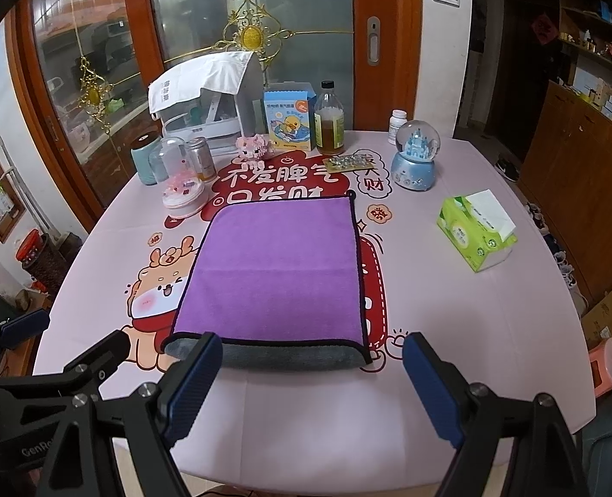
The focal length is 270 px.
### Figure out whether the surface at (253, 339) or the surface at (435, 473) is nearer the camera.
Out of the surface at (435, 473) and the surface at (253, 339), closest to the camera is the surface at (435, 473).

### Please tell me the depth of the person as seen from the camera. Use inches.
I can't answer that: there isn't a person in the photo.

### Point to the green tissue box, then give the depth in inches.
(477, 232), 14.6 in

